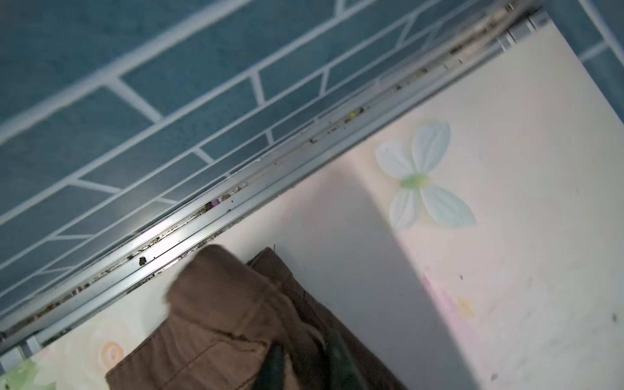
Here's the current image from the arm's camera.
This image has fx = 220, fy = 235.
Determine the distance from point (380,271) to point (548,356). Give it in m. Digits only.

0.190

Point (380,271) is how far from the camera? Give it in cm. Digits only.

21.9

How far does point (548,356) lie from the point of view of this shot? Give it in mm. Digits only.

221

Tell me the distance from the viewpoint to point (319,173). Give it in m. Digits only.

0.223

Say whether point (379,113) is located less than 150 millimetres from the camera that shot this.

No

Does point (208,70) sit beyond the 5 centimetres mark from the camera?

Yes

